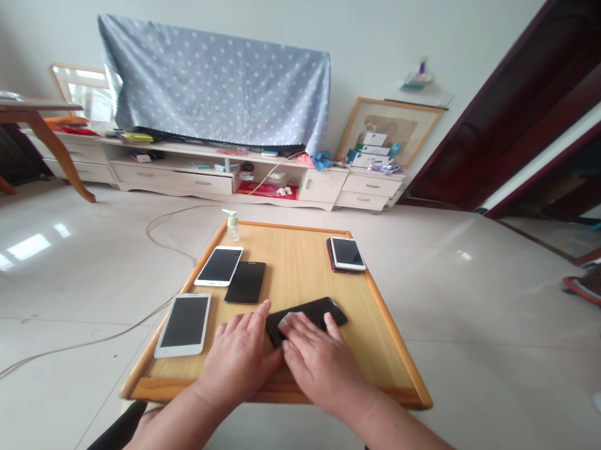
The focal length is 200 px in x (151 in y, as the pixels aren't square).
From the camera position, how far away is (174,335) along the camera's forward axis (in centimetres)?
30.1

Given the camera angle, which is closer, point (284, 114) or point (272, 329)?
point (272, 329)

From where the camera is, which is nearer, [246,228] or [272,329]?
[272,329]

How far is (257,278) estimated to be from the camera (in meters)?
0.440

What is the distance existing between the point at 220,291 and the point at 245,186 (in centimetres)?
172.9

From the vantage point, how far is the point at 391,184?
1.762 meters

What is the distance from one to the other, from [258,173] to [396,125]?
1.251 meters

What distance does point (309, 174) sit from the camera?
5.336 feet

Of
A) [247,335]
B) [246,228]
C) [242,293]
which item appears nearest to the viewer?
[247,335]

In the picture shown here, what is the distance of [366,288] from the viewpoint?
0.485 m

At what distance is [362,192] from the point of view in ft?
5.925

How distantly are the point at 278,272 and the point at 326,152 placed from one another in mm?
1521

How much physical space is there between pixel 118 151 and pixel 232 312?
196.1 centimetres

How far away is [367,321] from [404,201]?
2.176 m

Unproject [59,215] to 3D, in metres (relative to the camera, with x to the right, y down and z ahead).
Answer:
(-2.247, -0.126, 1.705)

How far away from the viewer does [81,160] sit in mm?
1539

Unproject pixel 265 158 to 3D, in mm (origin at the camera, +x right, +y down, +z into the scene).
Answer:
(-277, -690, 1566)

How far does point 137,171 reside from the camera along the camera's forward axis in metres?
1.575

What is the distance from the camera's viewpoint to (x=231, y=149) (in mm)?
1643

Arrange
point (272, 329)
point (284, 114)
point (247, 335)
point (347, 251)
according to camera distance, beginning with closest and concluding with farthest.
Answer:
point (247, 335), point (272, 329), point (347, 251), point (284, 114)

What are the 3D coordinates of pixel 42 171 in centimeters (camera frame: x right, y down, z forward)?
(-266.6, -74.2, 189.6)

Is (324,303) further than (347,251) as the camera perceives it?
No

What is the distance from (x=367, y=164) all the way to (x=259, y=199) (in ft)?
3.205
